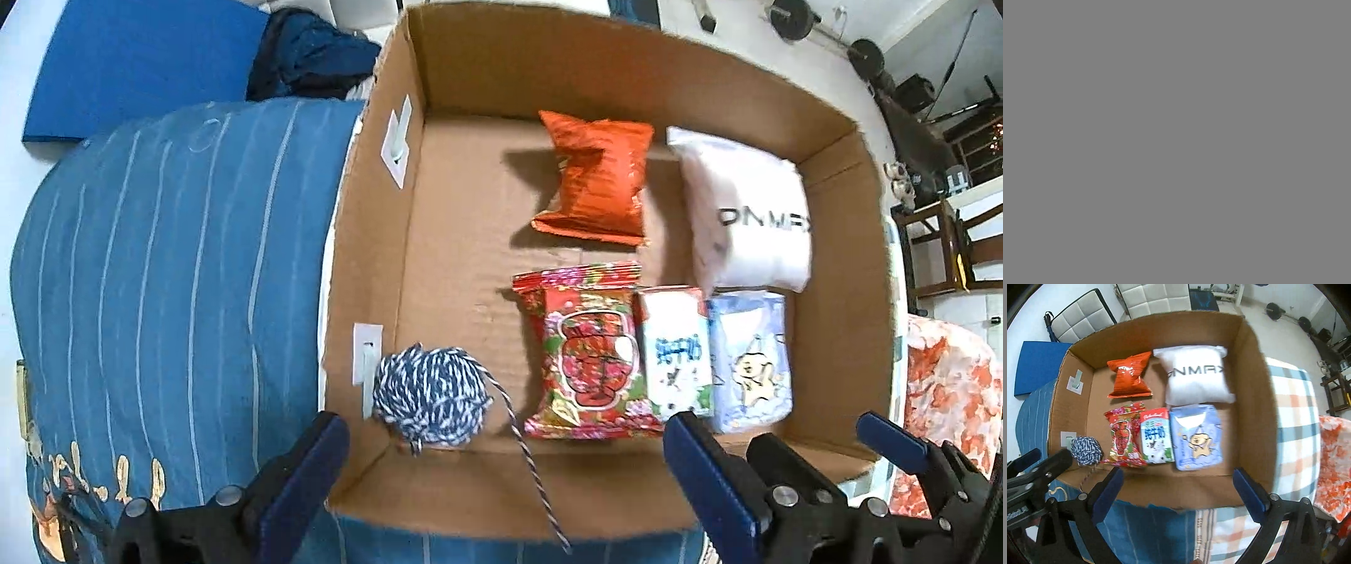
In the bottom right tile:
<question>More than 2cm wide: is that true of the milk carton at pixel column 1156, row 436? True or false?</question>
<answer>True.</answer>
<question>Where along the depth axis is the blue-and-white yarn ball at pixel column 1086, row 450, counting from the camera?</question>
<answer>19.9cm.</answer>
<question>Between the orange snack bag at pixel column 1129, row 376 and the white pillow pack at pixel column 1196, row 374, how far is it?</question>
<answer>11.4cm.</answer>
